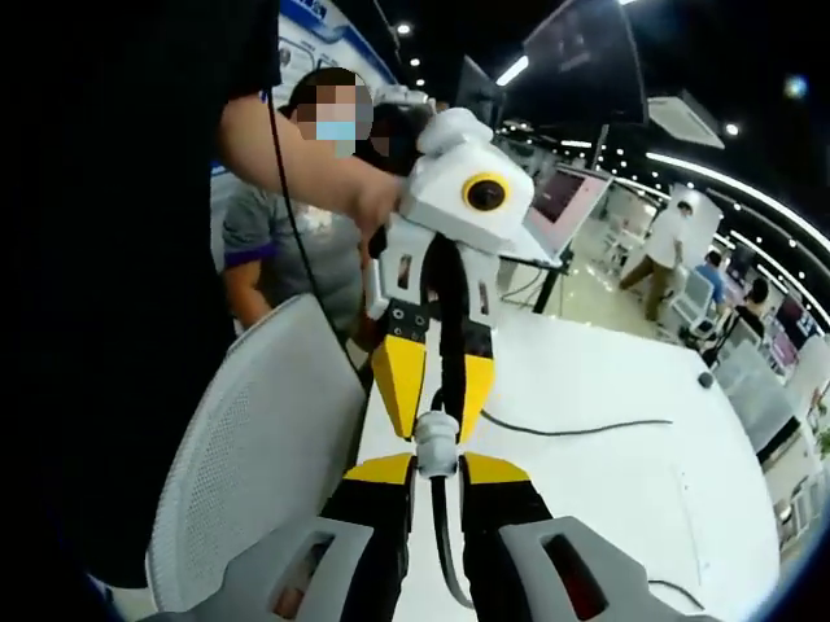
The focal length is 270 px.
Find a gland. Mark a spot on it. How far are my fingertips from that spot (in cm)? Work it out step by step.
Where the fingertips would meet: pixel (435, 447), depth: about 12.5 cm
Gland: pixel (437, 445), depth: about 11.2 cm
Ahead = object depth - fingertip depth = 11.2 - 12.5 = -1.3 cm
Right of the fingertips: about 0.0 cm
Down from the fingertips: about -0.8 cm
Distance = sqrt(ahead^2 + right^2 + down^2) = sqrt((-1.3)^2 + 0.0^2 + (-0.8)^2) = 1.5 cm
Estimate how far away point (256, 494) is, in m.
0.188
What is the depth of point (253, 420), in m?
0.215
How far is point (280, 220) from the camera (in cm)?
54.8
